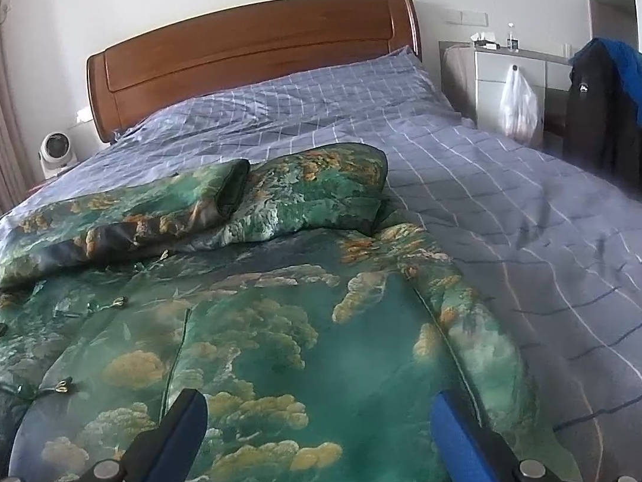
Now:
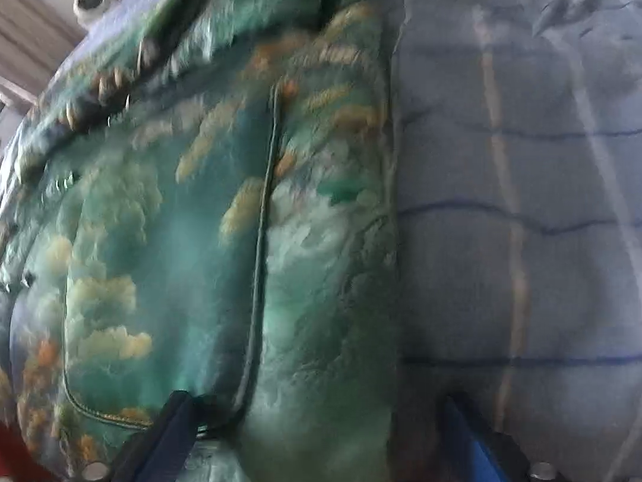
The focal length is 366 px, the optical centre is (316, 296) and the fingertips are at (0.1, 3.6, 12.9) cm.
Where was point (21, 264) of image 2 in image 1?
[38, 367]
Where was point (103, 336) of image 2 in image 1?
[258, 451]
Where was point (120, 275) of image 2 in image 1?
[276, 394]
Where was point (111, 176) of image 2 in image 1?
[235, 307]
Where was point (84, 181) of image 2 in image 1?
[158, 306]
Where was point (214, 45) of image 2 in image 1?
[279, 225]
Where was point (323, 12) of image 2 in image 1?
[375, 222]
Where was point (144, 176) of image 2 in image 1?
[286, 312]
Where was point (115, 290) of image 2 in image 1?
[271, 407]
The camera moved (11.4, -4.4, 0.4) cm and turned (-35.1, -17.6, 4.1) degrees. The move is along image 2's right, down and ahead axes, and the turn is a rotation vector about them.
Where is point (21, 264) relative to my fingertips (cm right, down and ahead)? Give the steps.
In image 1: (38, 367)
Lens distortion: too large to triangulate
Estimated depth ≈ 21.9 cm
Right of the camera ≈ -23.4 cm
Down from the camera ≈ -2.6 cm
Offset = (right, down, depth) − fingertips = (-23.4, -2.6, 21.9) − (0.1, 3.6, 12.9) = (-23.5, -6.2, 9.0) cm
Is that point where the fingertips would close? no
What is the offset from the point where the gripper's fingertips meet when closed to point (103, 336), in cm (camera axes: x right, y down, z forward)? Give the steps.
In image 1: (258, 451)
Lens distortion: too large to triangulate
Estimated depth ≈ 13.6 cm
Right of the camera ≈ -9.1 cm
Down from the camera ≈ 1.7 cm
Offset = (right, down, depth) − fingertips = (-9.1, 1.7, 13.6) − (0.1, 3.6, 12.9) = (-9.2, -1.9, 0.7) cm
Is that point where the fingertips would close? no
